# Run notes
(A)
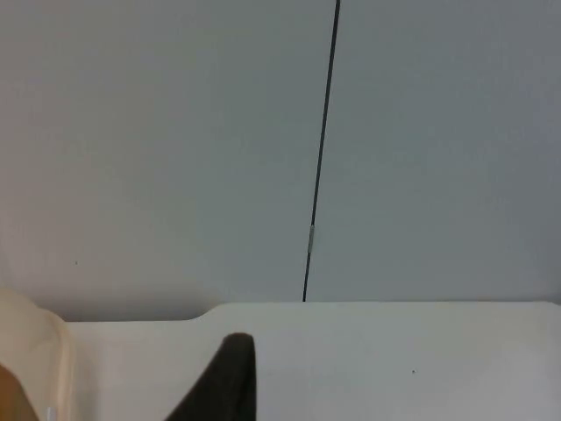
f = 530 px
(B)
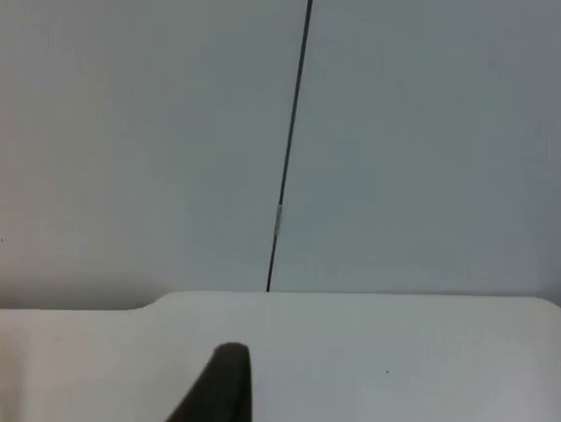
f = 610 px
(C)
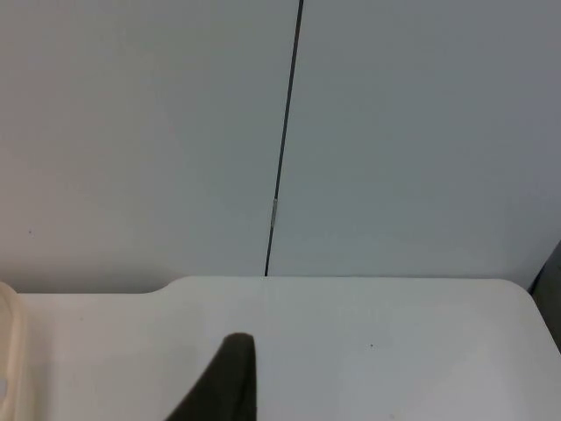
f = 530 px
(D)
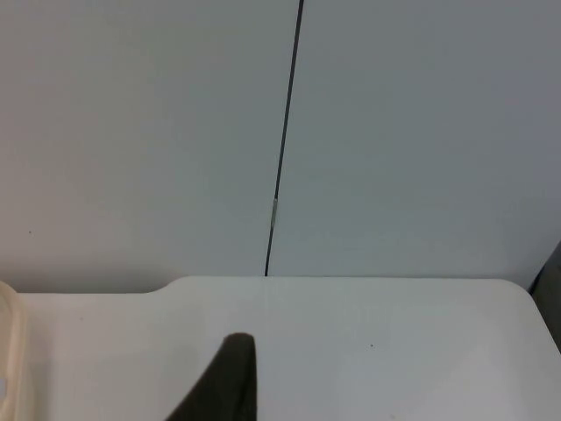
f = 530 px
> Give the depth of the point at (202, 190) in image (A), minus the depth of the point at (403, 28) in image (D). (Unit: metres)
0.11 metres
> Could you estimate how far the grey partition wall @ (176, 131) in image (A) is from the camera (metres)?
Approximately 0.54 metres
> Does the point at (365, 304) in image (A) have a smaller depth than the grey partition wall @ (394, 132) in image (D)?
Nope
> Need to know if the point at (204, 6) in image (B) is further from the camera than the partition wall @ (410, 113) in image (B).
Nope
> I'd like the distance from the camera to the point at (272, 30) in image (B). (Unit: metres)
Approximately 0.50 metres
